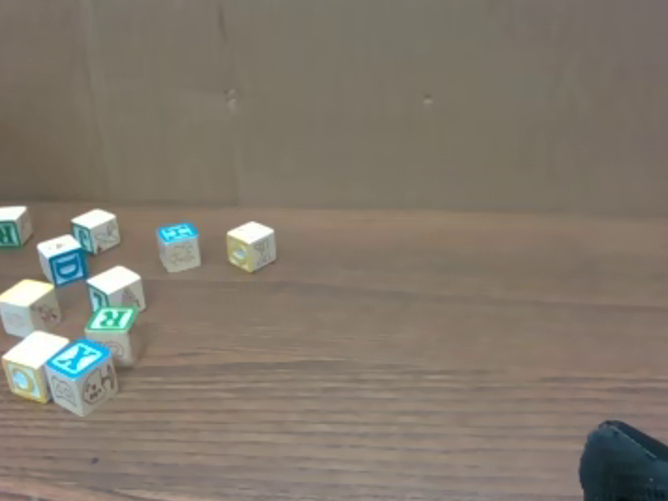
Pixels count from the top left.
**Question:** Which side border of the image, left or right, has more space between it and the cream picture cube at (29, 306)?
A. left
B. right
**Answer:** B

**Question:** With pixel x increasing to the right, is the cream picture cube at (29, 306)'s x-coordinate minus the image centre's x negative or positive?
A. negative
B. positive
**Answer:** A

